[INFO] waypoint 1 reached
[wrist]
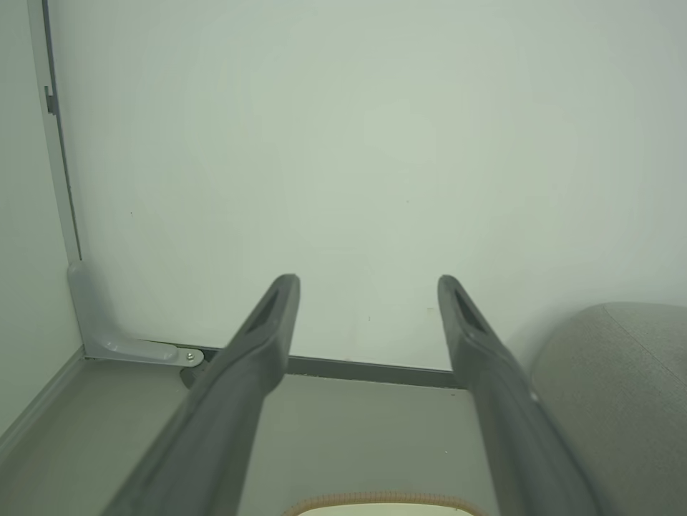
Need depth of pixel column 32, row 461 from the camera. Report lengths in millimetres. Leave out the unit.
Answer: 529
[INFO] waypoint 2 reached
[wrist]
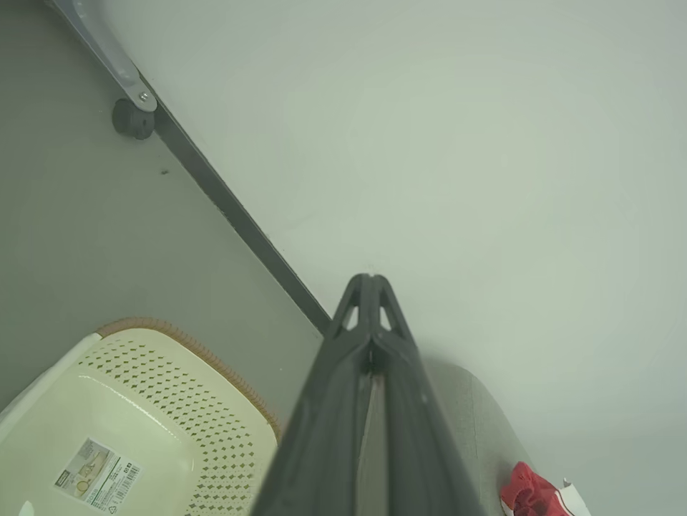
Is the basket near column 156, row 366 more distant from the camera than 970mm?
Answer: no
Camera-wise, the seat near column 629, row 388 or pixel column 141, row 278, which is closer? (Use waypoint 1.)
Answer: seat near column 629, row 388
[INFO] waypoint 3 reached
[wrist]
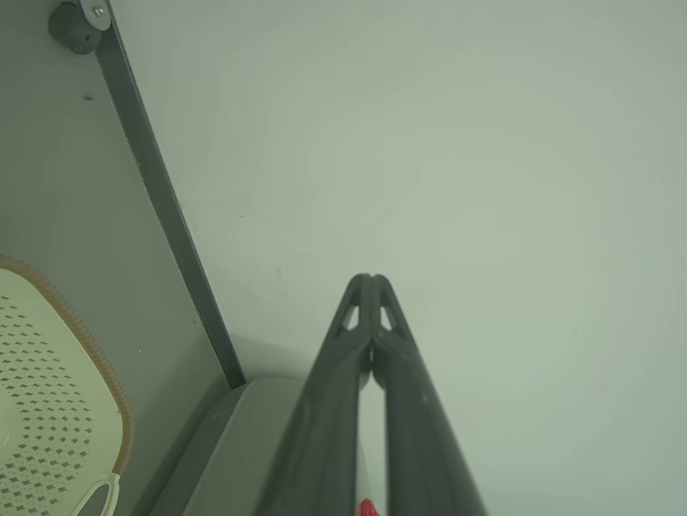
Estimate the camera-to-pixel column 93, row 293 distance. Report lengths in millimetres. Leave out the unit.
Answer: 549
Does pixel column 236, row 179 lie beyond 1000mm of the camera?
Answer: no
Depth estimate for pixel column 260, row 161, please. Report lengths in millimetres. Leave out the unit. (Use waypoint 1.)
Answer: 577
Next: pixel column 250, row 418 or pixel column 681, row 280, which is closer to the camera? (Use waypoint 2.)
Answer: pixel column 250, row 418
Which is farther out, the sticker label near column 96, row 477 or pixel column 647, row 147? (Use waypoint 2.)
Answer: pixel column 647, row 147
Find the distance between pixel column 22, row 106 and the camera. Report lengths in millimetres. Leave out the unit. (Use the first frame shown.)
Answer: 468
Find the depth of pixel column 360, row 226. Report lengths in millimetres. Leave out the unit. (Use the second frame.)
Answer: 670
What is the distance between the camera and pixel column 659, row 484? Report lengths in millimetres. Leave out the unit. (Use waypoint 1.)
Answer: 410
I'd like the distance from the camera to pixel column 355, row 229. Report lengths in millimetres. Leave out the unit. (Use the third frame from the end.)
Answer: 629
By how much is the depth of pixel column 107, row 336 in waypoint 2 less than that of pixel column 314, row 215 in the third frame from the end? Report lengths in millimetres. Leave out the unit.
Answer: 291
